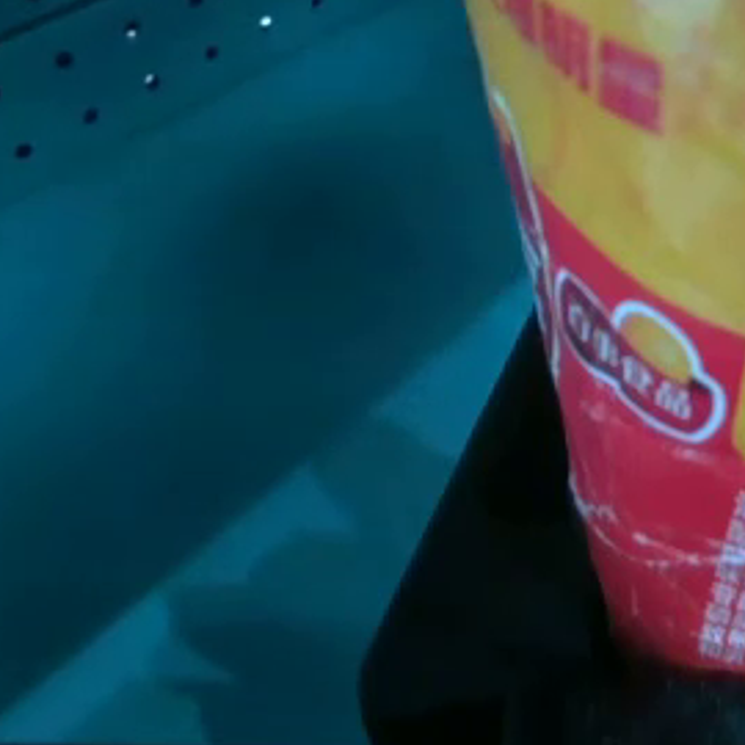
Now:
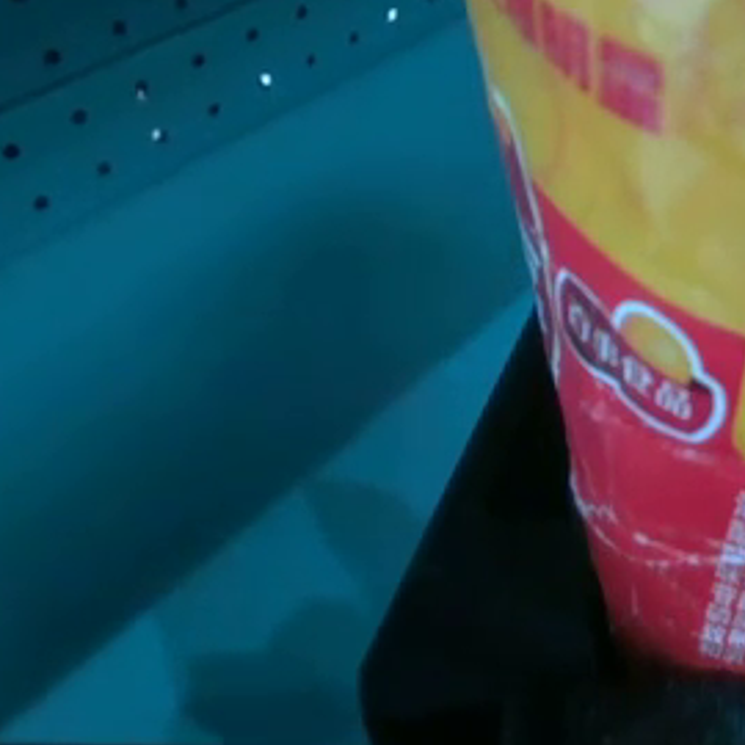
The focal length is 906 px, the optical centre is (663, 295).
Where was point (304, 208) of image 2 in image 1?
[308, 162]
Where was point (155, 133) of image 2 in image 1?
[148, 78]
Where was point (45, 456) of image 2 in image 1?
[31, 427]
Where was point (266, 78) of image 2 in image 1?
[267, 20]
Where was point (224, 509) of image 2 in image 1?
[225, 487]
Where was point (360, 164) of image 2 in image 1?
[367, 116]
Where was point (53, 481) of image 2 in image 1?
[40, 454]
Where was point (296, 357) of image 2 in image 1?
[301, 324]
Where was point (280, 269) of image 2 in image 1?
[282, 227]
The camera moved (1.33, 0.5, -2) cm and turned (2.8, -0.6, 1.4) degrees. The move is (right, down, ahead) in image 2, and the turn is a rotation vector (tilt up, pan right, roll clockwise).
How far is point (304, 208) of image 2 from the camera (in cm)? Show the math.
Same point in image 1: (308, 162)
Lens distortion: small
With the camera's turn undone = (308, 162) rotated by (-2.8, 0.6, -1.4) degrees = (318, 216)
Shift in x = 318 - 304 = 14 px
Pixels from centre = 318 - 663 = -345 px
Depth = (focal length * move right - pixels from centre * move ahead) / shift = (906 * 1.33 - (-345) * (-2)) / 14 = (1204.98 - 690) / 14 = 514.98 / 14 = 36.8 cm
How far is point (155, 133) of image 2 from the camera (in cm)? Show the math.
Same point in image 1: (148, 78)
Lens distortion: small
With the camera's turn undone = (148, 78) rotated by (-2.8, 0.6, -1.4) degrees = (161, 138)
Shift in x = 161 - 155 = 6 px, too small to triangulate
Depth by eye: about 34.6 cm
